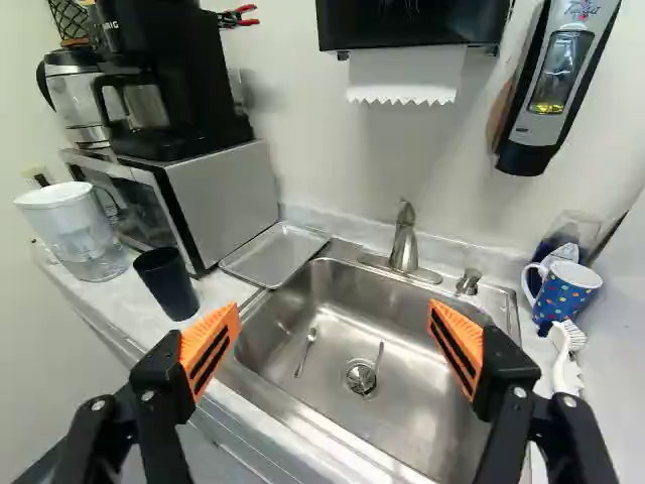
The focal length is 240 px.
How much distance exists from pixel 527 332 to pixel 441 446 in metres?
0.327

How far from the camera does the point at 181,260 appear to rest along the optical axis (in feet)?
1.731

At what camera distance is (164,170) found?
20.47 inches

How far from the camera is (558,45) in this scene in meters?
0.364

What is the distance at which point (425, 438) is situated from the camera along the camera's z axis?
1.828ft

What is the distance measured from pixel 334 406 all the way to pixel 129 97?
0.942m

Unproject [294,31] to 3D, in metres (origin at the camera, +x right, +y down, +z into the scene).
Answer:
(-0.099, -0.576, 0.618)

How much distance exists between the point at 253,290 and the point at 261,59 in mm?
671

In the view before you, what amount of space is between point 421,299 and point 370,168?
414 millimetres

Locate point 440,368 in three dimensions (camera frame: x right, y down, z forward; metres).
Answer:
(0.310, 0.335, 0.685)

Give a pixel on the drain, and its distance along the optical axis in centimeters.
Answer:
(360, 376), 68.4 centimeters

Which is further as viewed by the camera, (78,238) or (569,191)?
(78,238)

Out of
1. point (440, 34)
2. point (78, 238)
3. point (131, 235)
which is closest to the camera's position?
point (440, 34)

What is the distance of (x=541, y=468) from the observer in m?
0.345

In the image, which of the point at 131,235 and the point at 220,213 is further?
the point at 131,235

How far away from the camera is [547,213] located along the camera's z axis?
1.901ft

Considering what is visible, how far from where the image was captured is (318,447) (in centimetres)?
37.7

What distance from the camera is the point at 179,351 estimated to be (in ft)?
0.400
